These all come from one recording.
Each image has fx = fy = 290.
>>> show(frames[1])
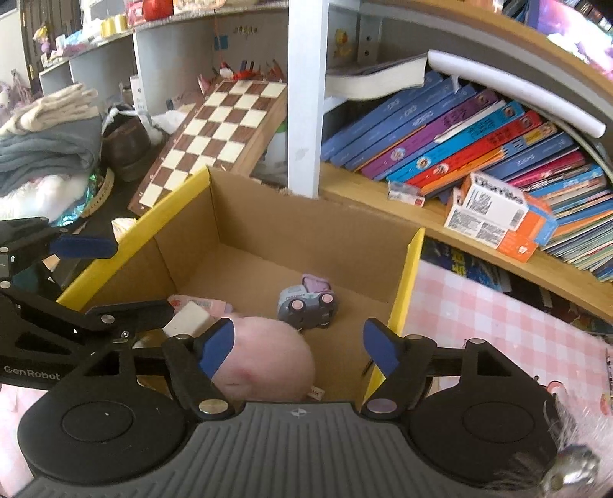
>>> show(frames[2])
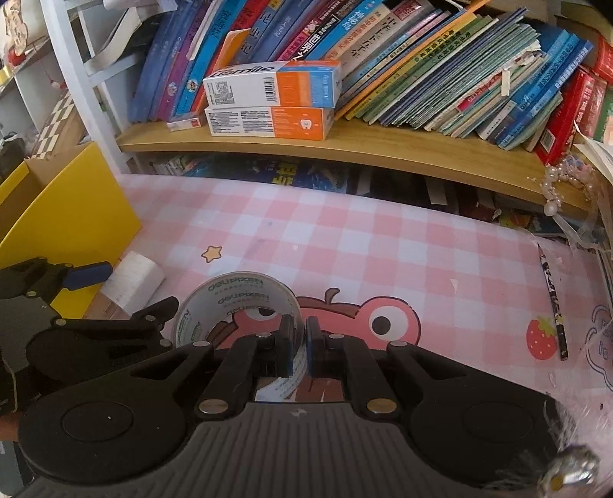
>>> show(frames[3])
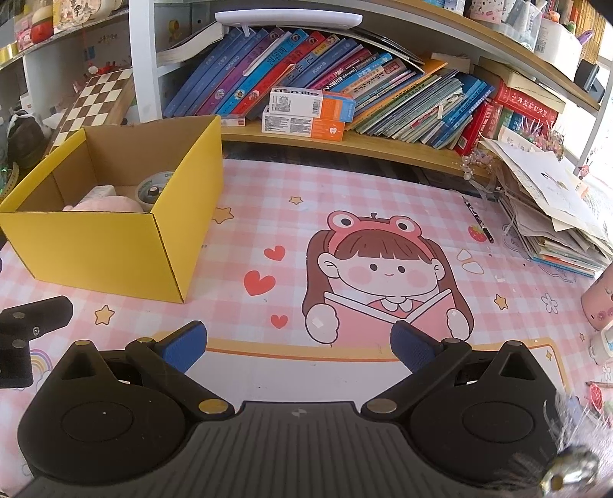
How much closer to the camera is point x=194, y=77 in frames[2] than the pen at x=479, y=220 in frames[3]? 11.2cm
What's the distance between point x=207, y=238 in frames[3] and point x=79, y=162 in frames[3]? 26.0cm
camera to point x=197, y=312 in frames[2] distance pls 16.9cm
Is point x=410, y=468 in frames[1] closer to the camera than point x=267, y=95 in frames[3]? yes
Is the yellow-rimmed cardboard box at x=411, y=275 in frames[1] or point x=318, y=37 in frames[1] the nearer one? the yellow-rimmed cardboard box at x=411, y=275 in frames[1]
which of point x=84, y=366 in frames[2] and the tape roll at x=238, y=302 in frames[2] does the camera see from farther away the tape roll at x=238, y=302 in frames[2]
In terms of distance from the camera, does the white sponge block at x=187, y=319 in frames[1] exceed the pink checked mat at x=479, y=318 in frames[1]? no
